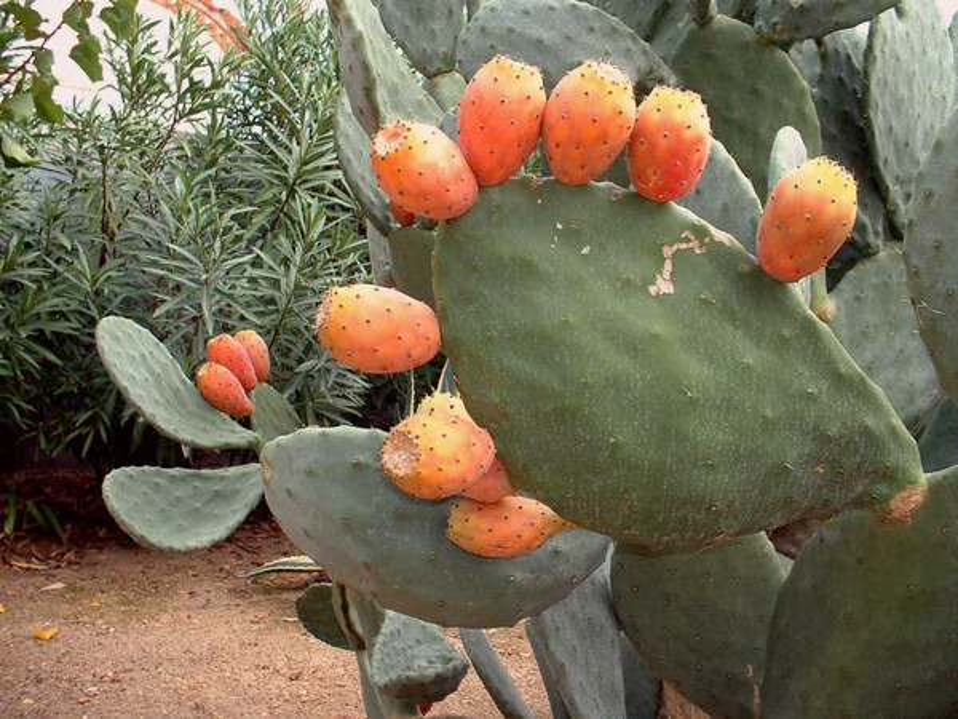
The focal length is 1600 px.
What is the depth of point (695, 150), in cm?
98.0
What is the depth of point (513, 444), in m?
1.031
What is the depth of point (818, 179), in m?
0.962
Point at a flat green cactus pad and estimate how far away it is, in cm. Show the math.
Location: (655, 369)
Opposite edges: (439, 250), (885, 499)
Size in the image = √((885 − 439)² + (499 − 250)²) = 511 px
Actual size ≈ 32.3 cm
Distance from the camera = focal length × actual size ÷ size in the image = 1600 × 32.3 ÷ 511 = 101.1 cm
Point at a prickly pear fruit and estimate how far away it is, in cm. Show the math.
Location: (500, 117)
Opposite edges: (486, 184), (514, 59)
Size in the image = √((514 − 486)² + (184 − 59)²) = 128 px
Actual size ≈ 7.7 cm
Distance from the camera = focal length × actual size ÷ size in the image = 1600 × 7.7 ÷ 128 = 96.2 cm
